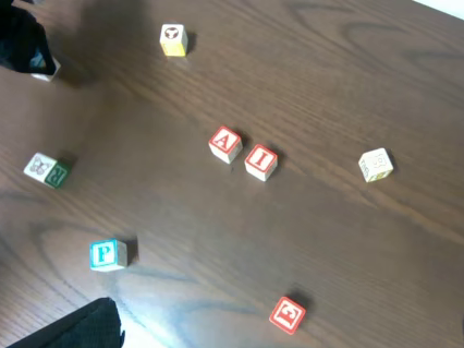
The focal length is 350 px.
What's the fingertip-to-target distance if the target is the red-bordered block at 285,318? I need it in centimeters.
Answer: Around 30.5 cm, I'd say.
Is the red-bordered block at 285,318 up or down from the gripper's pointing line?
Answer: Move the gripper down.
